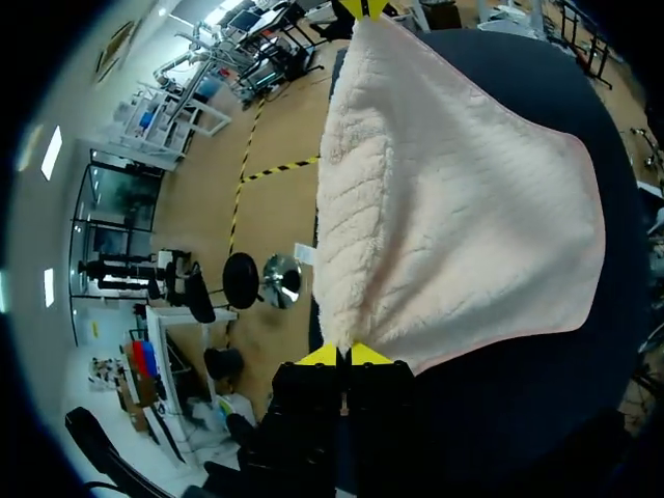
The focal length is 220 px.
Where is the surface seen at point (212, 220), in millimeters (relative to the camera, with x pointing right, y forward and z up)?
(-1263, 1868, 361)

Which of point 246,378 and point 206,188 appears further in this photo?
point 206,188

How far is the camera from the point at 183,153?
102.18 inches

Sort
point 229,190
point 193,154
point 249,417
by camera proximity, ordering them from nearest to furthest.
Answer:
point 249,417, point 229,190, point 193,154

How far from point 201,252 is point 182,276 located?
1.320 ft

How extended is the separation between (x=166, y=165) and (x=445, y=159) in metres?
4.283

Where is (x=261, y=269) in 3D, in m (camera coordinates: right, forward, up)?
(-0.554, 1.468, -0.083)

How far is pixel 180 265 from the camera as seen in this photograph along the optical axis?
6.954 ft

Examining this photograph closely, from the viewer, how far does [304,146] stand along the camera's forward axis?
4.558 feet

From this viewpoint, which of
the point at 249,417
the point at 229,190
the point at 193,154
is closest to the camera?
the point at 249,417

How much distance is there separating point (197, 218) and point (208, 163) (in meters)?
0.679

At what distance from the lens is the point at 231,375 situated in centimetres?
157.8

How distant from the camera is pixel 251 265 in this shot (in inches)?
41.10

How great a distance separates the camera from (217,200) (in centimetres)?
185.9

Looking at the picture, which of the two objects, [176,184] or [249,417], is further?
[176,184]

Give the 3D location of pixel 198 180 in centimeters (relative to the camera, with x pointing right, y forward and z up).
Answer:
(-173.9, 215.4, 94.4)

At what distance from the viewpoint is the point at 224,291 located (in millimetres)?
1112

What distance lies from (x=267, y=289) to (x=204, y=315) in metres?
0.504

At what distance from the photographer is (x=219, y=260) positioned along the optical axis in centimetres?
174.6

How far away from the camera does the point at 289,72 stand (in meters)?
1.447

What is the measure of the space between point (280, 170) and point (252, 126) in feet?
2.636

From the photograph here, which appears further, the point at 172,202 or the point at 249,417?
the point at 172,202

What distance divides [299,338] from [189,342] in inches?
70.37
